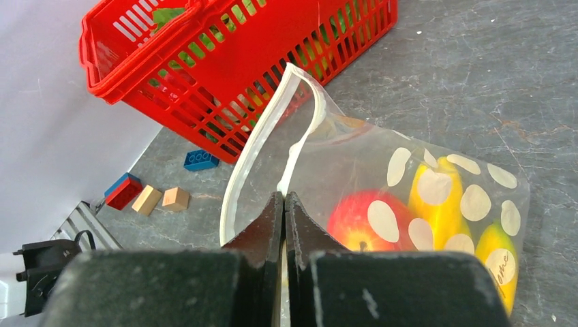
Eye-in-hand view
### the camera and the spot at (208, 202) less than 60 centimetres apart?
yes

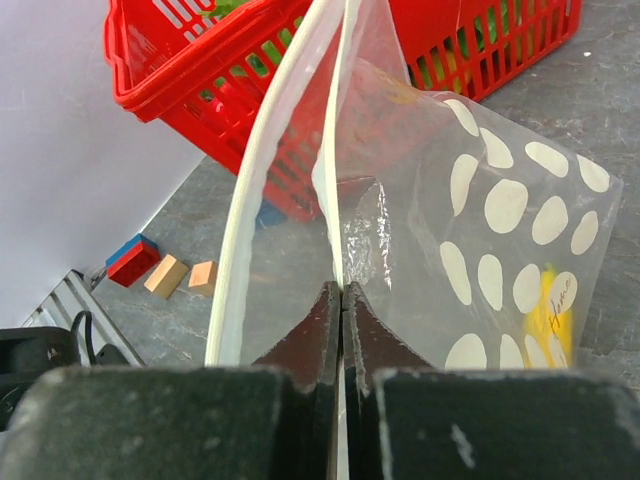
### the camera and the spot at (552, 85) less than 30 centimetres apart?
no

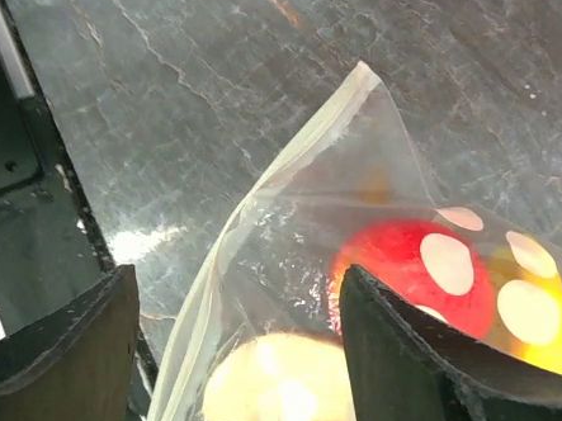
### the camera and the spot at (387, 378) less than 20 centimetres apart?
yes

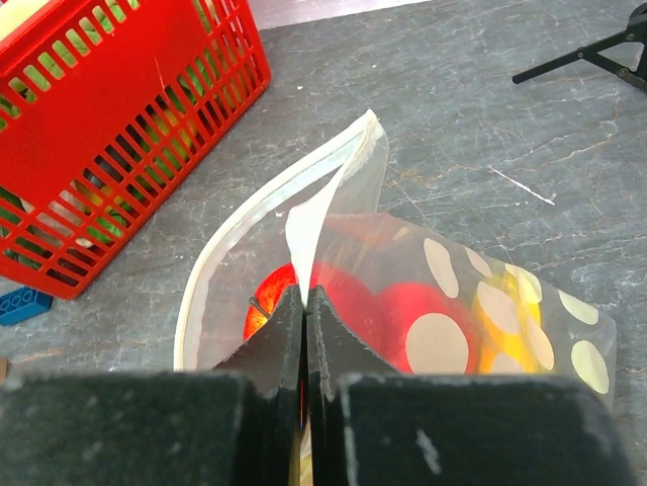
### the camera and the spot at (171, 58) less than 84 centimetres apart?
yes

